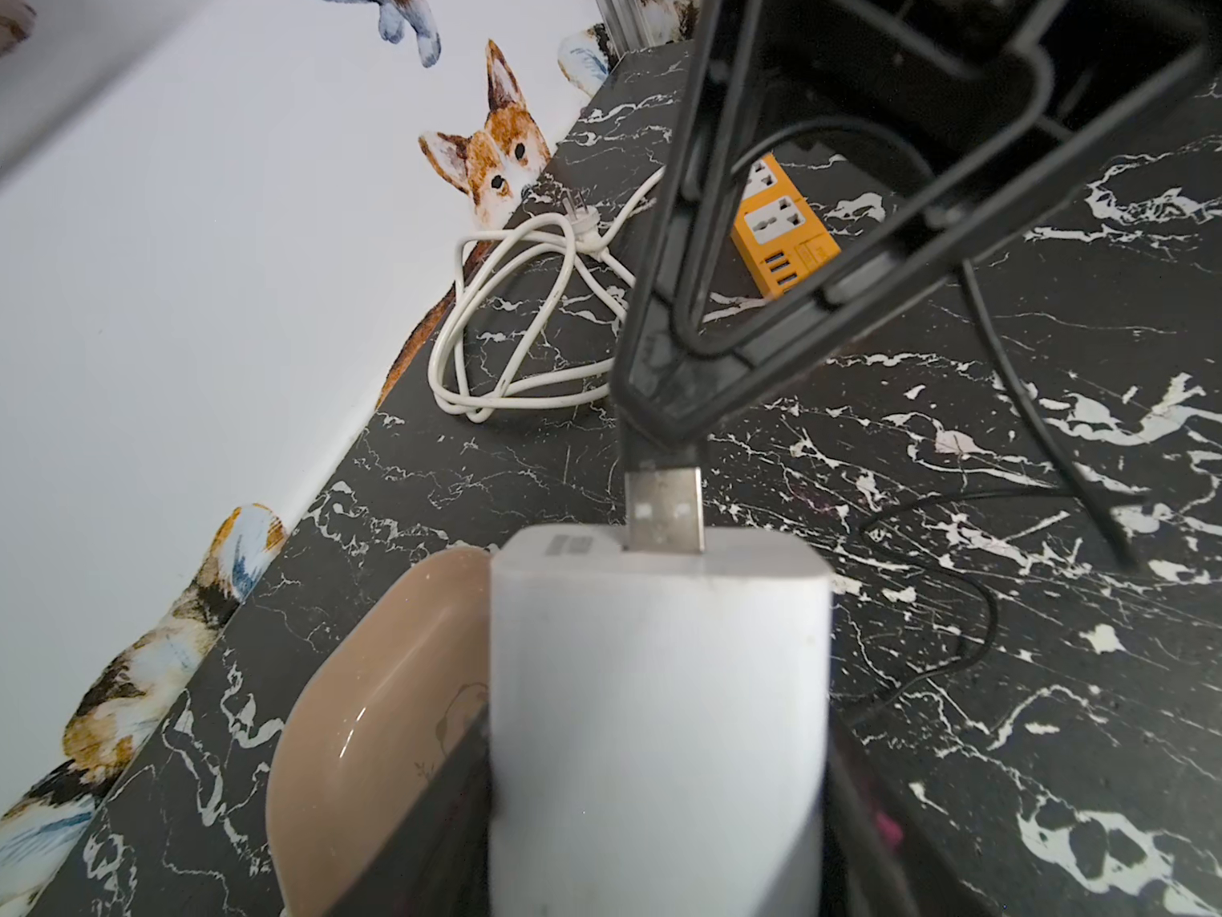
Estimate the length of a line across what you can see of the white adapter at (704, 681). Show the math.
Physical span ~ 4.6 cm
Opposite edges: (489, 681), (830, 681)
Span in the image = 830 - 489 = 341 px
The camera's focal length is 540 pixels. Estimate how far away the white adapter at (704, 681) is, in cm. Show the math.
Distance from the camera = focal length * physical span / span in the image = 540 * 4.6 / 341 = 7.3 cm
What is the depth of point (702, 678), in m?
0.07
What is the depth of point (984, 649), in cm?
23.3
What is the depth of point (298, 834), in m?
0.24
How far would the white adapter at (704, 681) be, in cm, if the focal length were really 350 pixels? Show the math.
Distance from the camera = focal length * physical span / span in the image = 350 * 4.6 / 341 = 4.7 cm
